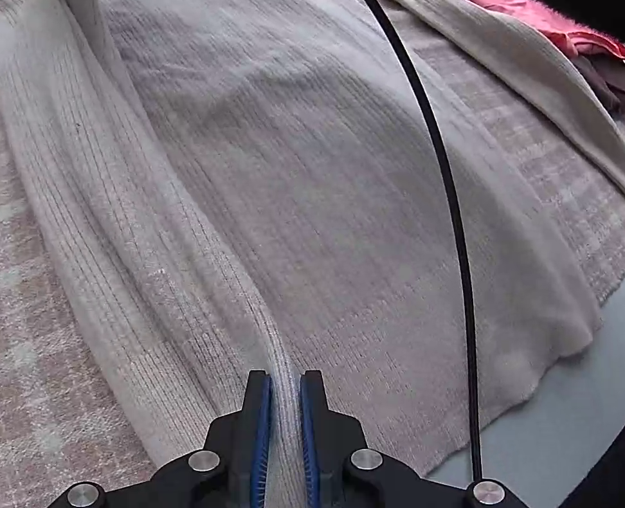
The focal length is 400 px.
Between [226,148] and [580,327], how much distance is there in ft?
0.67

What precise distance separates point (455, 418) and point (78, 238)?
0.567 feet

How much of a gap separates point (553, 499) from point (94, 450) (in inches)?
7.98

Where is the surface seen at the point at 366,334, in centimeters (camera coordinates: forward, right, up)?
(15.9, 2.2, -3.3)

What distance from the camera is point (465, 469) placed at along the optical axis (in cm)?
14.0

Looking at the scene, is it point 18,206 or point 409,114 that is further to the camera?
point 409,114

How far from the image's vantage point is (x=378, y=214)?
0.602ft

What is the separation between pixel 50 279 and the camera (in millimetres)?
139

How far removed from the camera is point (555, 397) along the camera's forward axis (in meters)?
0.16

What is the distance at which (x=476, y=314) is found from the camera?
17.3 cm

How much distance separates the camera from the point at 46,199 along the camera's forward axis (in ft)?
0.48

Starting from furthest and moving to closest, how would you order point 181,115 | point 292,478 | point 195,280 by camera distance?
point 181,115 > point 195,280 > point 292,478

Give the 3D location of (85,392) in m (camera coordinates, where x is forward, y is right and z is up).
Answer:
(0.124, -0.084, -0.051)

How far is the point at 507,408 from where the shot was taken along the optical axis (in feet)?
0.50

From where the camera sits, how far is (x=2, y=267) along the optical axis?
0.14 m

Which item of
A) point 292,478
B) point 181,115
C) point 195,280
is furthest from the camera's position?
point 181,115

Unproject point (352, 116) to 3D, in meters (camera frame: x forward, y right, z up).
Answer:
(0.201, 0.022, 0.073)

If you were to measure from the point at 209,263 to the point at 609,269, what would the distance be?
23.8cm

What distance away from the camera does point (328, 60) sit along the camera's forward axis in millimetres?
215

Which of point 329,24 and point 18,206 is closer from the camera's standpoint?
point 18,206

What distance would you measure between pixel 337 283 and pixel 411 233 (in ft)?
0.15

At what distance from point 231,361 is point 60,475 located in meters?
0.08

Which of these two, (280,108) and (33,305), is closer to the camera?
(33,305)
